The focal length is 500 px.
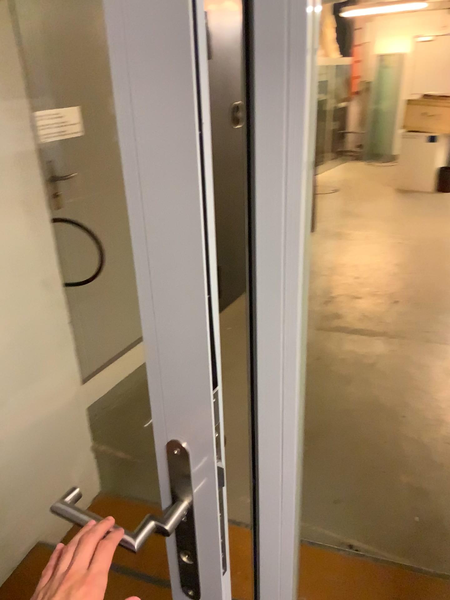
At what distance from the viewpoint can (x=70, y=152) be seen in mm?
2459

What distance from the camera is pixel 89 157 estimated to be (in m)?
2.51

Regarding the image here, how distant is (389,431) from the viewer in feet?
8.79

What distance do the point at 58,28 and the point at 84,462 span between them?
190 cm

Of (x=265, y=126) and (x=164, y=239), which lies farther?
(x=265, y=126)

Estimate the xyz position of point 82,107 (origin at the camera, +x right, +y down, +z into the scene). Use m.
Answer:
(-0.69, -0.90, 2.42)

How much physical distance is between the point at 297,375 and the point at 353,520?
183 cm

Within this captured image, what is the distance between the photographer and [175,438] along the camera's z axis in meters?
0.62

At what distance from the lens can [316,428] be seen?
2678 mm

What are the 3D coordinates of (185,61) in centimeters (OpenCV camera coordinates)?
(-3, -20, 43)

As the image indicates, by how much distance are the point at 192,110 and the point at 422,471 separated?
8.16ft

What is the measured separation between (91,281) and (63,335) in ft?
2.67

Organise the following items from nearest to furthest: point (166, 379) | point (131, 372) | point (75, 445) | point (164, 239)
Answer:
point (164, 239)
point (166, 379)
point (75, 445)
point (131, 372)

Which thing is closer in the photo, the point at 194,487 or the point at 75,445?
the point at 194,487

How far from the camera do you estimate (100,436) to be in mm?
2852

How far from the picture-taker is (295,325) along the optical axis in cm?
65

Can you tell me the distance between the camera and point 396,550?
6.75 feet

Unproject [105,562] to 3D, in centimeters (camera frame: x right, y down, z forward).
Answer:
(-13, 30, 56)

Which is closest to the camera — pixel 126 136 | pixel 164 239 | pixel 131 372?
pixel 126 136

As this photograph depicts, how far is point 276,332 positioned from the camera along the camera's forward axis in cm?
65

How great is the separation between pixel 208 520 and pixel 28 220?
1.32 meters

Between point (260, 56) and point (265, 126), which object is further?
point (265, 126)

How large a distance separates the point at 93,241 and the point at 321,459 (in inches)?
64.5
